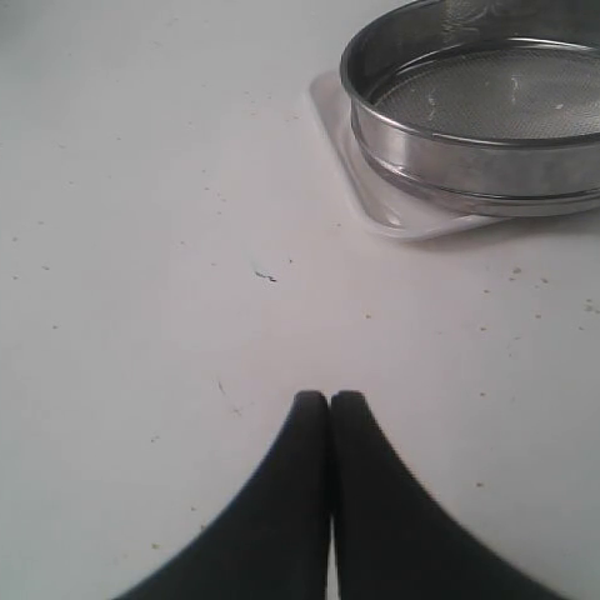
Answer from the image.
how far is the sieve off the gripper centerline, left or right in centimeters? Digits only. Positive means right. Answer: 11.6
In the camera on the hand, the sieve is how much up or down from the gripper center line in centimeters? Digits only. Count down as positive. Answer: -3.1
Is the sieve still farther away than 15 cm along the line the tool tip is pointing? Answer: Yes.
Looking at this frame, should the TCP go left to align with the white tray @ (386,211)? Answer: No.
